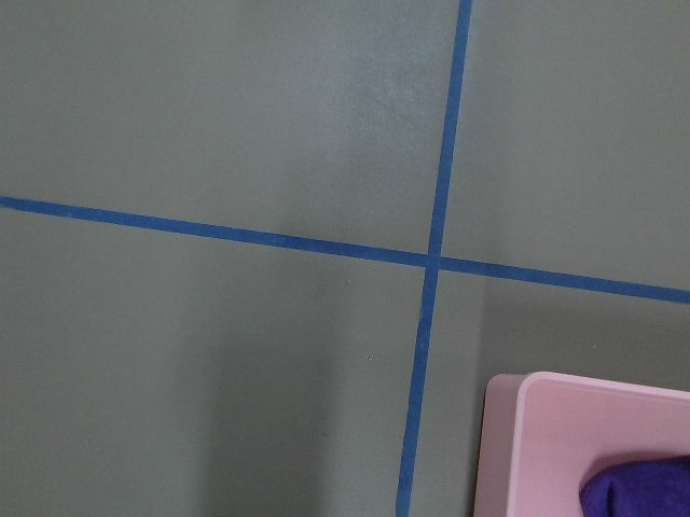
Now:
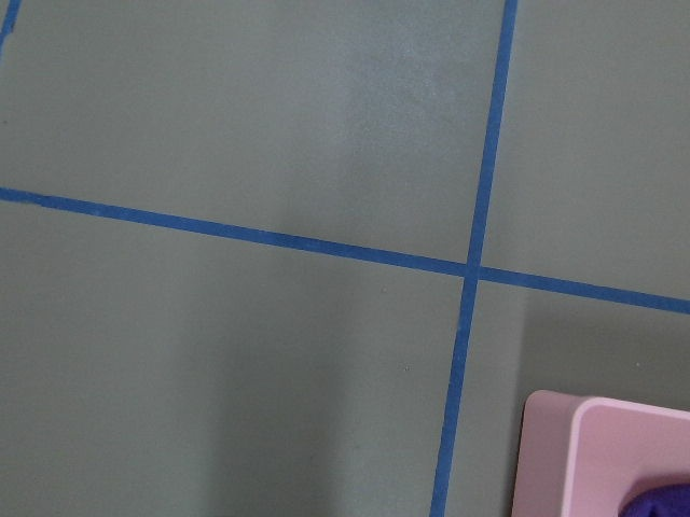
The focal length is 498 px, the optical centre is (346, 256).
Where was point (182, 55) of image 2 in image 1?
[150, 61]
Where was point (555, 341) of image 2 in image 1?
[514, 327]
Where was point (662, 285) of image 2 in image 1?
[615, 271]
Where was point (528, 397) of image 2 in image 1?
[488, 382]
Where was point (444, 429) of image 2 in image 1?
[409, 415]
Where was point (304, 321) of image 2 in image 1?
[271, 314]
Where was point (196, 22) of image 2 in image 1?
[163, 28]
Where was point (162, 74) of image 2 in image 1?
[130, 79]
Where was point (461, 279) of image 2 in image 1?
[423, 269]
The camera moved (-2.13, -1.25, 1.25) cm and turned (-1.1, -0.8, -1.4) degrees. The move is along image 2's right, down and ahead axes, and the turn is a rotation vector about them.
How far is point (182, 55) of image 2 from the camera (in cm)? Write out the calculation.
Match in image 1: (150, 61)
Lens distortion: small
Corrected for the turn = (150, 61) rotated by (1.1, 0.8, 1.4) degrees = (161, 46)
Disparity in x = 161 − 182 = -21 px
Pixels from centre = 161 − 346 = -185 px
Depth = (focal length × move right − pixels from centre × move ahead) ÷ disparity = (498 × (-2.13) − (-185) × 1.25) ÷ (-21) = (-1060.74 − (-231.25)) ÷ (-21) = -829.49 ÷ (-21) = 39.5 cm
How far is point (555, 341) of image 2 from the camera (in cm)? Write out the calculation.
Match in image 1: (514, 327)
Lens distortion: small
Corrected for the turn = (514, 327) rotated by (1.1, 0.8, 1.4) degrees = (520, 322)
Disparity in x = 520 − 555 = -35 px
Pixels from centre = 520 − 346 = 174 px
Depth = (focal length × move right − pixels from centre × move ahead) ÷ disparity = (498 × (-2.13) − 174 × 1.25) ÷ (-35) = (-1060.74 − 217.5) ÷ (-35) = -1278.24 ÷ (-35) = 36.5 cm
